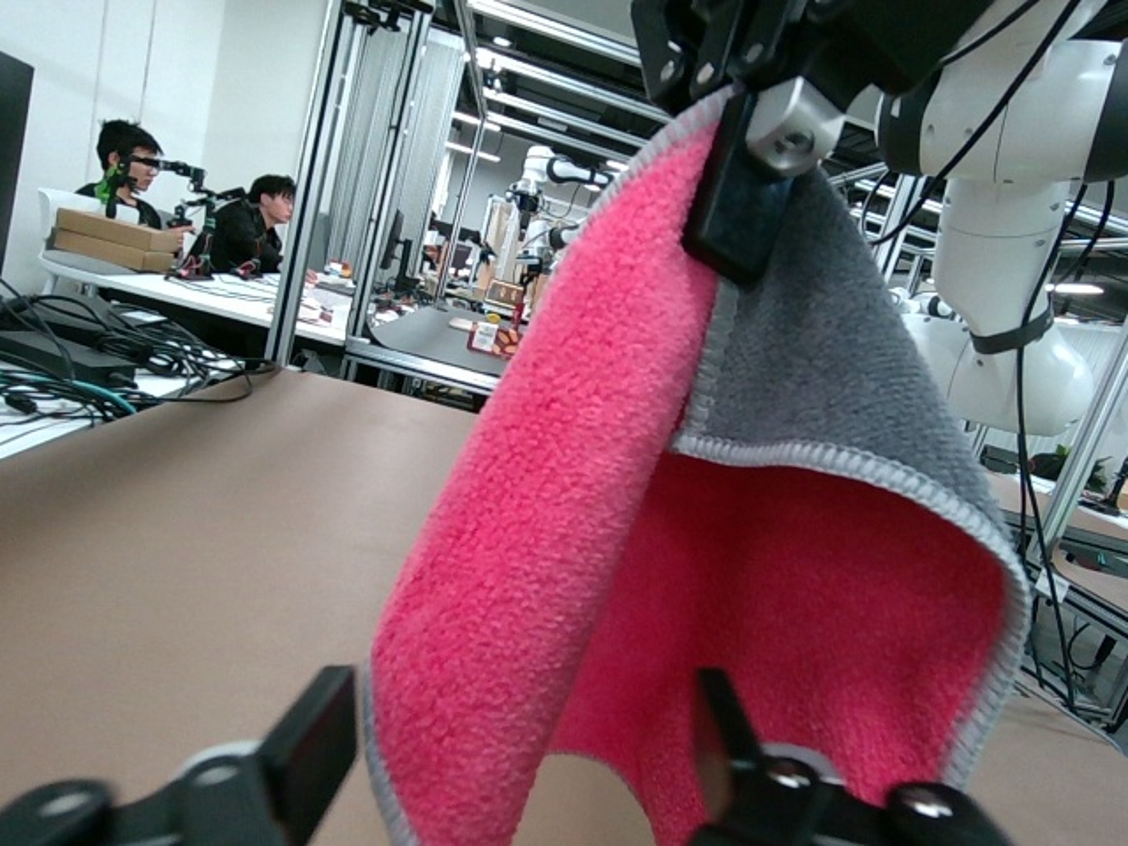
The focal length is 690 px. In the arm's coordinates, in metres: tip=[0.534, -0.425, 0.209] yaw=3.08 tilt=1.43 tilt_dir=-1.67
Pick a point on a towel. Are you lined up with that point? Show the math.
Towel: pixel (734, 550)
Going straight down, the gripper lands at: (526, 688)
Offset right in the picture ~ 0.063 m
Offset up in the picture ~ 0.072 m
Picture right, in the arm's axes = (cos(yaw), sin(yaw)) = (cos(3.08), sin(3.08)) = (-0.998, 0.062)
Picture up, in the arm's axes = (-sin(yaw), cos(yaw)) = (-0.062, -0.998)
Move = offset right * picture right + offset up * picture up = 0.063 * (-0.998, 0.062) + 0.072 * (-0.062, -0.998) = (-0.067, -0.068) m
Goal = tip + move = (0.534, -0.425) + (-0.067, -0.068) = (0.467, -0.493) m
Distance to move = sqrt((-0.067)**2 + (-0.068)**2) = 0.095 m
Lined up (within 0.02 m)? 0.095 >= 0.02, so no
